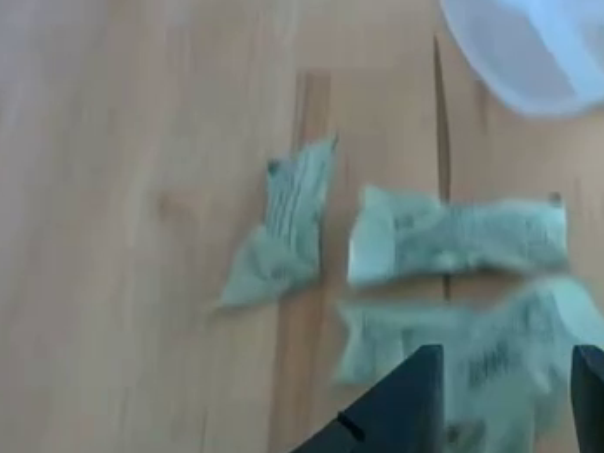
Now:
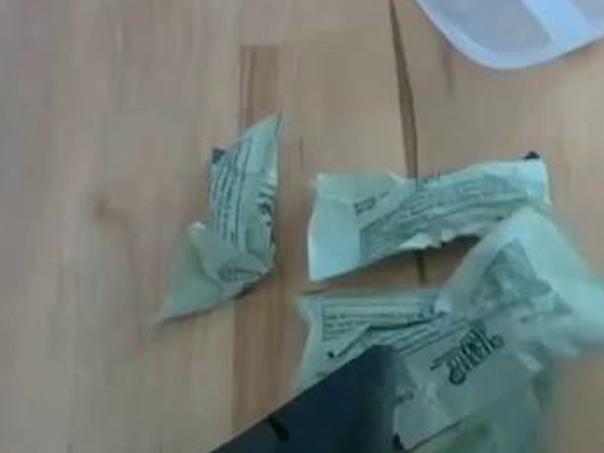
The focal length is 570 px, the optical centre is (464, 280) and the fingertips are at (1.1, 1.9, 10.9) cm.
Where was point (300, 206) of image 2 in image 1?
[342, 214]
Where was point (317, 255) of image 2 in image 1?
[356, 262]
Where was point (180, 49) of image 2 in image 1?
[242, 67]
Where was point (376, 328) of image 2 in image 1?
[411, 337]
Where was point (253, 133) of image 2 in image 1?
[308, 153]
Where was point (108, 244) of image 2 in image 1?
[168, 236]
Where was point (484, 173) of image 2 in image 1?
[513, 211]
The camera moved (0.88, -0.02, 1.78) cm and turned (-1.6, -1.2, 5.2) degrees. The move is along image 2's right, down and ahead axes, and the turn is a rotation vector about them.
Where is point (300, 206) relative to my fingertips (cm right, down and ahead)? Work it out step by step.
In image 1: (342, 214)
Lens distortion: small
With the camera's turn undone = (342, 214) rotated by (1.6, 1.2, -5.2) degrees = (348, 209)
Parallax in x = 348 - 300 = 48 px
Pixels from centre = 348 - 464 = -116 px
Depth = (focal length × move right - pixels from centre × move ahead) / parallax = (570 × 0.88 - (-116) × 1.78) / 48 = (501.6 - (-206.48)) / 48 = 708.08 / 48 = 14.8 cm
Right of the camera = (x - centre x) × depth / focal length = (300 - 464) × 14.8 / 570 = -4.3 cm
Down from the camera = (y - centre y) × depth / focal length = (206 - 280) × 14.8 / 570 = -1.9 cm
From the fingertips = (right, down, depth) - fingertips = (-4.3, -1.9, 14.8) - (1.1, 1.9, 10.9) = (-5.4, -3.8, 3.9) cm
If I closed now, would that point be between the fingertips? no
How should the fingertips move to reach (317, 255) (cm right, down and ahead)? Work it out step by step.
In image 1: (356, 262)
Lens distortion: small
With the camera's turn undone = (356, 262) rotated by (1.6, 1.2, -5.2) degrees = (366, 255)
Parallax in x = 366 - 317 = 49 px
Pixels from centre = 366 - 464 = -98 px
Depth = (focal length × move right - pixels from centre × move ahead) / parallax = (570 × 0.88 - (-98) × 1.78) / 49 = (501.6 - (-174.44)) / 49 = 676.04 / 49 = 13.8 cm
Right of the camera = (x - centre x) × depth / focal length = (317 - 464) × 13.8 / 570 = -3.6 cm
Down from the camera = (y - centre y) × depth / focal length = (255 - 280) × 13.8 / 570 = -0.6 cm
From the fingertips = (right, down, depth) - fingertips = (-3.6, -0.6, 13.8) - (1.1, 1.9, 10.9) = (-4.7, -2.5, 2.9) cm
If I closed now, would that point be between the fingertips? no
